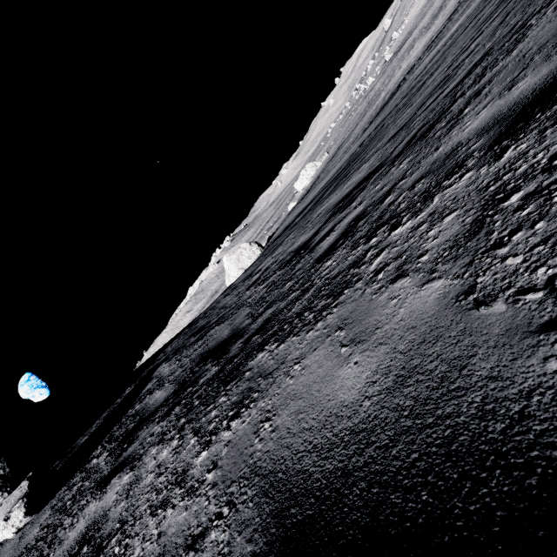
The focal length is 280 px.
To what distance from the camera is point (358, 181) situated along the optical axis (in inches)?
242

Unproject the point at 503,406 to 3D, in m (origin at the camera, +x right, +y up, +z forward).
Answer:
(0.56, -0.32, 0.70)

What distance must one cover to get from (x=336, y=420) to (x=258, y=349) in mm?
1598

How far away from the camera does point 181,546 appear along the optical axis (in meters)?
1.30

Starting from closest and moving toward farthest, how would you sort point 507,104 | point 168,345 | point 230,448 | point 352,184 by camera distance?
point 230,448
point 507,104
point 352,184
point 168,345

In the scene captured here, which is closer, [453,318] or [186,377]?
[453,318]

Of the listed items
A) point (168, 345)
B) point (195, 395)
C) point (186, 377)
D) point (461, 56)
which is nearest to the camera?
point (195, 395)

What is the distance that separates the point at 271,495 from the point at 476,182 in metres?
1.99

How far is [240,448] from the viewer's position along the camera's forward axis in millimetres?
1524

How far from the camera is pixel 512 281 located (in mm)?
958

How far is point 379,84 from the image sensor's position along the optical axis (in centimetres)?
4700

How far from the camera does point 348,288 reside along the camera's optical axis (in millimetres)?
2105

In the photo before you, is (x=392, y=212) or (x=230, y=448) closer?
(x=230, y=448)

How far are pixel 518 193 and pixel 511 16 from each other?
7.01 m

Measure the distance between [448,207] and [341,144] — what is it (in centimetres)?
4711

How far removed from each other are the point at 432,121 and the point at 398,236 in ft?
10.7

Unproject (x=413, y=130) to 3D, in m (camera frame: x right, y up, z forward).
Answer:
(2.44, 2.66, 5.02)

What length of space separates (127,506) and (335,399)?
2.08 m

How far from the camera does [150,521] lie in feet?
5.54

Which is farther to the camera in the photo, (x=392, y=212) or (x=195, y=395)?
(x=195, y=395)

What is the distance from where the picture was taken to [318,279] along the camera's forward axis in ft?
9.77

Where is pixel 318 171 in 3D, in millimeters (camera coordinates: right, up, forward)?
(6916, 18368, 47594)

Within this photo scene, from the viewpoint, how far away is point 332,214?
5715 mm
